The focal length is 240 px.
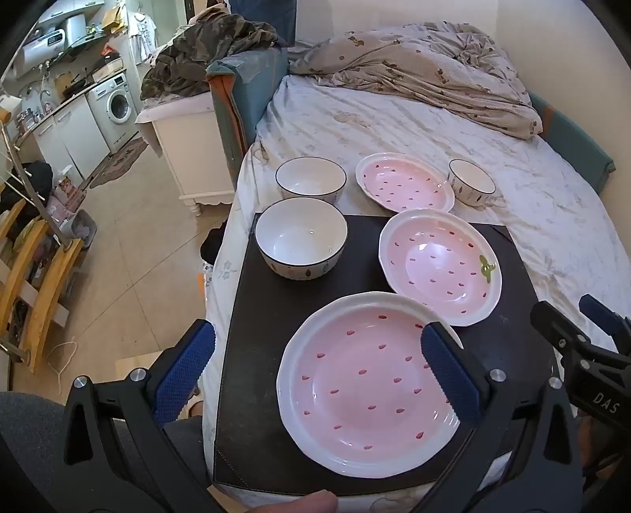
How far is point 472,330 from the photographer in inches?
10.49

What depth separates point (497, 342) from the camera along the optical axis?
25.3cm

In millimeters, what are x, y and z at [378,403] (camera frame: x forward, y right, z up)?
(208, 62, -153)

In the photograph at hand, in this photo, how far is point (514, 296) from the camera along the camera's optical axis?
294 millimetres

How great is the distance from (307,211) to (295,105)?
549 millimetres

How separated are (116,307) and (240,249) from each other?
2.903ft

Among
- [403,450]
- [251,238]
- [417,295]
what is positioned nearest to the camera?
[403,450]

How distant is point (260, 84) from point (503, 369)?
795 mm

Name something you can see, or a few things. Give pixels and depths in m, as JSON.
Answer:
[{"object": "white cabinet", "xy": [185, 154], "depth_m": 0.754}, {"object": "crumpled duvet", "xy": [426, 75], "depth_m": 0.764}, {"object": "bowl", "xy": [302, 239], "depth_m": 0.327}, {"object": "tiled floor", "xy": [130, 245], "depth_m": 0.957}, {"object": "black mat", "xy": [252, 355], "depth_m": 0.253}]

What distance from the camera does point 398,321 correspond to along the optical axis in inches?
9.85

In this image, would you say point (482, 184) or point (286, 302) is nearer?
point (286, 302)

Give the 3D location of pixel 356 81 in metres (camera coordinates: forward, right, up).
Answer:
(0.896, 0.175, 0.784)

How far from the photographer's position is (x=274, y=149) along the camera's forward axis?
0.49 m

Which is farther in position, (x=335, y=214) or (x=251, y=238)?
(x=251, y=238)

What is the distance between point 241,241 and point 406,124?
599 millimetres

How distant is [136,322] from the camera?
0.73 metres

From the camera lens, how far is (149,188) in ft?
4.04

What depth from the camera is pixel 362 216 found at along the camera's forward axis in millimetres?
390
